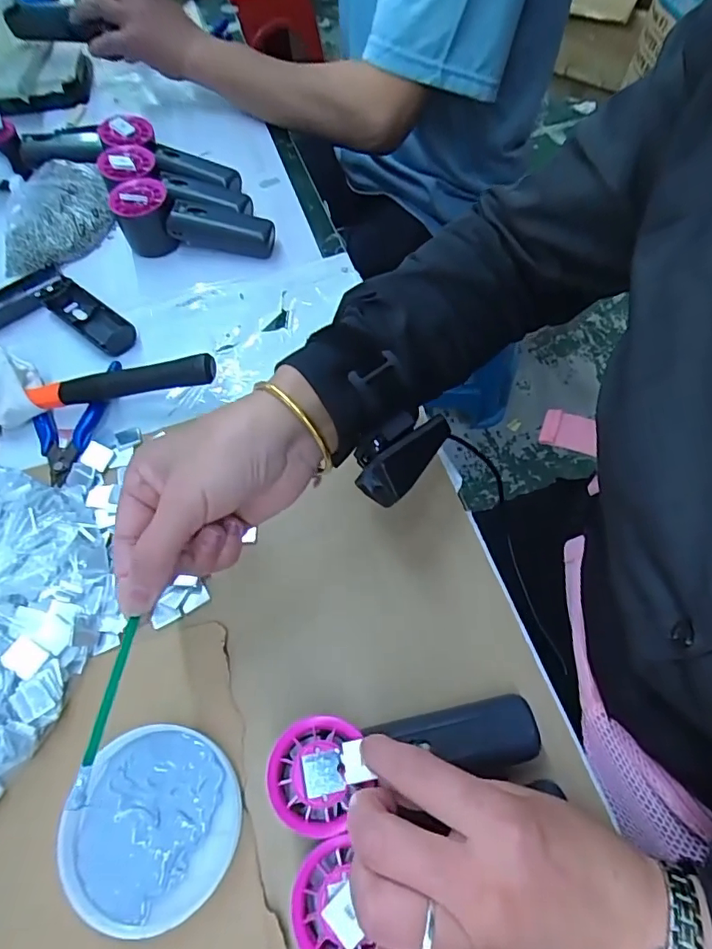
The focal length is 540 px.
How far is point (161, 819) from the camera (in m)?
0.31
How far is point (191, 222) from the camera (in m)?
0.52
